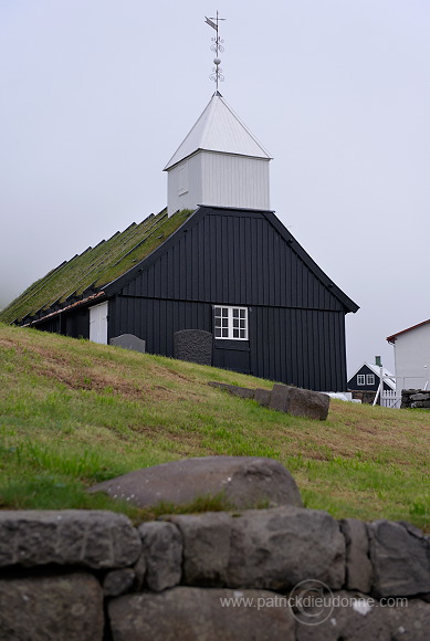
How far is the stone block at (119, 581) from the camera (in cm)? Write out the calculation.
Opposite edges: (103, 583), (134, 583)
Real size: about 22.2 cm
Size in pixels = 134 - 103 = 31 px
Focal length: about 770 px
Distance from the camera = focal length * real size / size in pixels = 770 * 22.2 / 31 = 551.4 cm
